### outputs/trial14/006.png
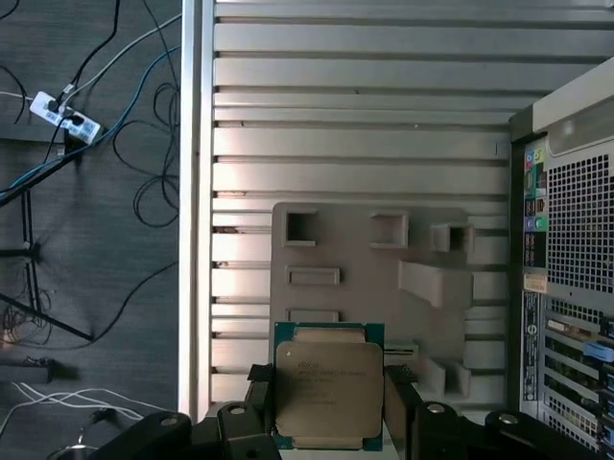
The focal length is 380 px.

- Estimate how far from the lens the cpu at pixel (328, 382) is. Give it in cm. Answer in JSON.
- {"result_cm": 14.5}
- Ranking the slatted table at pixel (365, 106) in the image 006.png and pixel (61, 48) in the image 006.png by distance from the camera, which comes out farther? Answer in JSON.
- {"result": "pixel (61, 48) in the image 006.png"}
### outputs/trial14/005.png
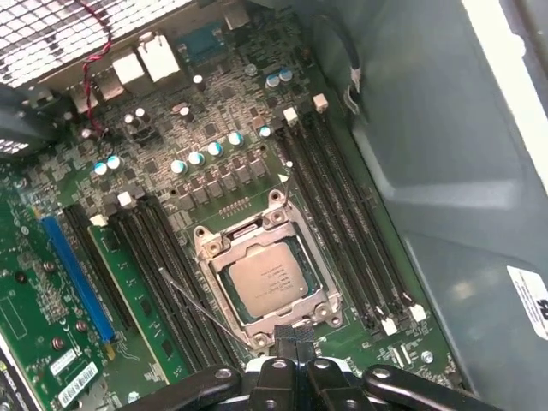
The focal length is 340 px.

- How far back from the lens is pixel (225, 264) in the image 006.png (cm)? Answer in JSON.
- {"result_cm": 42.9}
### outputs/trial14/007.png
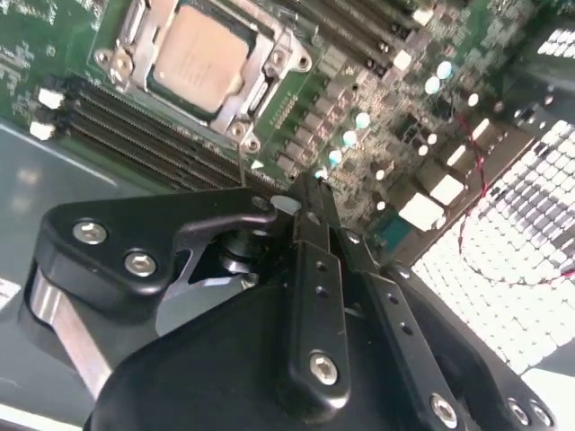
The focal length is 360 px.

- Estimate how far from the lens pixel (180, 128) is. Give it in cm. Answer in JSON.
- {"result_cm": 21.4}
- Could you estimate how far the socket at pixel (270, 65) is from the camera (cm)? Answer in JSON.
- {"result_cm": 19.2}
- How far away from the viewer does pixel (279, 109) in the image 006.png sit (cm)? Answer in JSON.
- {"result_cm": 42.6}
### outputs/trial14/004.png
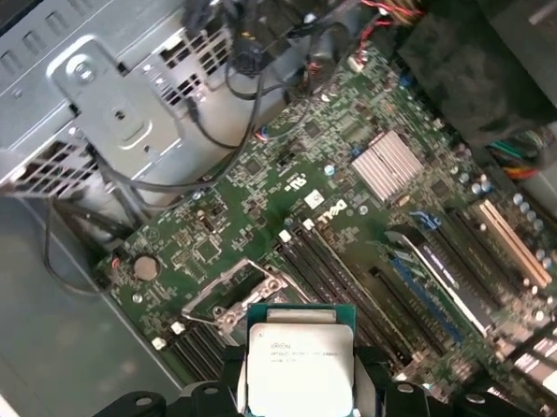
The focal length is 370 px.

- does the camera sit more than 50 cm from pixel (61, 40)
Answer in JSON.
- {"result": false}
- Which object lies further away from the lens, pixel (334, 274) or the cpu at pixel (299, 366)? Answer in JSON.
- {"result": "pixel (334, 274)"}
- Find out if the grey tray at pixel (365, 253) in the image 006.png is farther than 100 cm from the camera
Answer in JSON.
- {"result": false}
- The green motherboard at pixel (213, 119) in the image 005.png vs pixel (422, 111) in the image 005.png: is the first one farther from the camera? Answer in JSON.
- {"result": true}
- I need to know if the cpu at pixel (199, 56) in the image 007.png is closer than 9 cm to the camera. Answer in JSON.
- {"result": false}
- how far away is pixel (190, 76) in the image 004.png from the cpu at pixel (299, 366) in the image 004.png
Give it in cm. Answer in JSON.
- {"result_cm": 24.0}
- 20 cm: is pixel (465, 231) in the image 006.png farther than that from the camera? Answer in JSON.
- {"result": true}
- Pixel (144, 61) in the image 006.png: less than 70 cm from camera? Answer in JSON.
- {"result": false}
